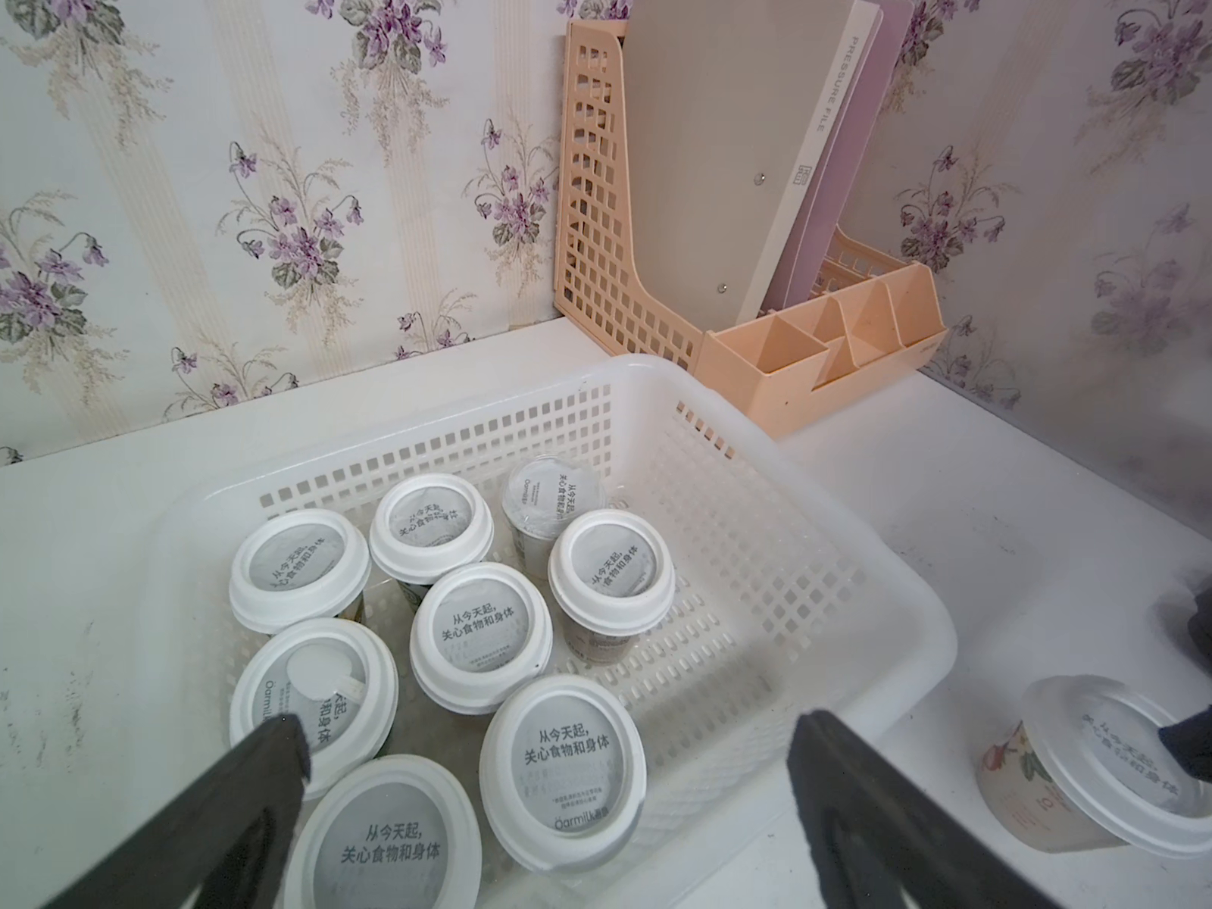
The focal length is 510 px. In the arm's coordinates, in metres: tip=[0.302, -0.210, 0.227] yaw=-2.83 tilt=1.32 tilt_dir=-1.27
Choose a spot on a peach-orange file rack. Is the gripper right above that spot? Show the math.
Peach-orange file rack: at (816, 345)
Where the gripper would land: below the image
Gap right in the image ≈ 0.240 m
Gap up in the image ≈ 0.359 m
Image right, in the arm's axes = (cos(yaw), sin(yaw)) = (cos(-2.83), sin(-2.83)) = (-0.952, -0.307)
Image up, in the arm's axes = (-sin(yaw), cos(yaw)) = (0.307, -0.952)
Move = gap right × image right + gap up × image up = 0.240 × (-0.952, -0.307) + 0.359 × (0.307, -0.952) = (-0.118, -0.415) m
Goal = tip + move = (0.302, -0.210) + (-0.118, -0.415) = (0.184, -0.625) m
Distance to move = √((-0.118)² + (-0.415)²) = 0.431 m
Lined up (within 0.02 m)? 0.431 ≥ 0.02, so no
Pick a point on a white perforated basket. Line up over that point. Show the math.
White perforated basket: at (925, 621)
Where the gripper would land: below the image
Gap right in the image ≈ 0.194 m
Gap up in the image ≈ 0.101 m
Image right, in the arm's axes = (cos(yaw), sin(yaw)) = (cos(-2.83), sin(-2.83)) = (-0.952, -0.307)
Image up, in the arm's axes = (-sin(yaw), cos(yaw)) = (0.307, -0.952)
Move = gap right × image right + gap up × image up = 0.194 × (-0.952, -0.307) + 0.101 × (0.307, -0.952) = (-0.154, -0.156) m
Goal = tip + move = (0.302, -0.210) + (-0.154, -0.156) = (0.148, -0.366) m
Distance to move = √((-0.154)² + (-0.156)²) = 0.219 m
Lined up to begin with (within 0.02 m)? 0.219 ≥ 0.02, so no
